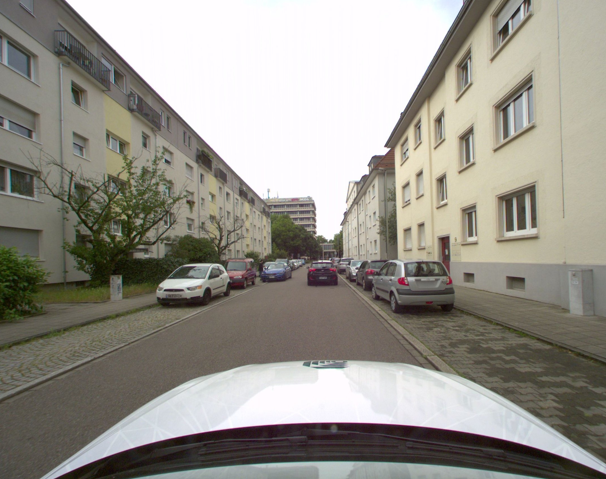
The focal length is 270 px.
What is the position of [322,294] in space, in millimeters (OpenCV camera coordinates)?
(852, 2339, 11437)

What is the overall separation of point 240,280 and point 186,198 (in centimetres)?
496

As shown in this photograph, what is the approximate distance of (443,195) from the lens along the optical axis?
1394cm

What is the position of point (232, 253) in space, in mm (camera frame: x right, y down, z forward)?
(-10388, 2242, 41780)

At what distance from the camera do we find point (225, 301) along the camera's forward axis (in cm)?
1097

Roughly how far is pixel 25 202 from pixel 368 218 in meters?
29.1

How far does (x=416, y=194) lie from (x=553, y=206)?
10.3 m

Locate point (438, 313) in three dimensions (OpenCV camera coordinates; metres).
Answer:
(3.64, 1.95, 6.96)

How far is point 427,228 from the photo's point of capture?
15037mm

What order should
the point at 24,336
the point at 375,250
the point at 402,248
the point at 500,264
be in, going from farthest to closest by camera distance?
the point at 375,250 > the point at 402,248 > the point at 500,264 > the point at 24,336

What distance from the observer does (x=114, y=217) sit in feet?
49.6

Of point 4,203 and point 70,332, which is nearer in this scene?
point 70,332

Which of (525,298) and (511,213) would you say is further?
(511,213)

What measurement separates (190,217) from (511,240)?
91.0 feet

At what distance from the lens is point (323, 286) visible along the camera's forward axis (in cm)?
1482

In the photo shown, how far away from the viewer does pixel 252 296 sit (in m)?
12.4

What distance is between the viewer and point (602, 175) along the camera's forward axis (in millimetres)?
5320

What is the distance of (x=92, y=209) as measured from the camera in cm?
1521

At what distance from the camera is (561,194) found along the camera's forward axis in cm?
641

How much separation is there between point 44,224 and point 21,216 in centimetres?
105

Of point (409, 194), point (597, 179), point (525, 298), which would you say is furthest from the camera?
point (409, 194)

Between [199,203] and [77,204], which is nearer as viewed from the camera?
[77,204]

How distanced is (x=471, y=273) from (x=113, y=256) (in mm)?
16684
